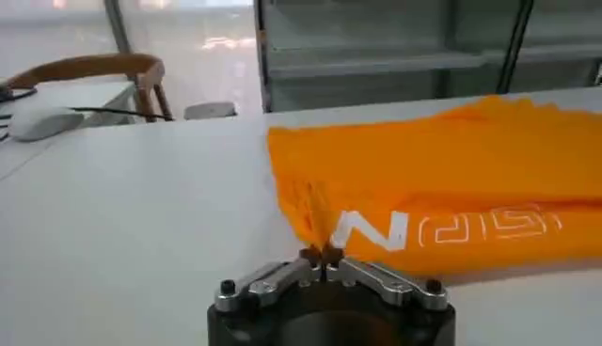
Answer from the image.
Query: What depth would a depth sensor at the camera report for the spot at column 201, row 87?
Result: 1.73 meters
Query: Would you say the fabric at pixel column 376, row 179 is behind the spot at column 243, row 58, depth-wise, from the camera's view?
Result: no
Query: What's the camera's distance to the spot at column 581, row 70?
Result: 1.61 meters
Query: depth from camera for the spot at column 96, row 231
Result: 0.28 meters
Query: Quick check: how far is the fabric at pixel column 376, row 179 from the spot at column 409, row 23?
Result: 1.47 meters
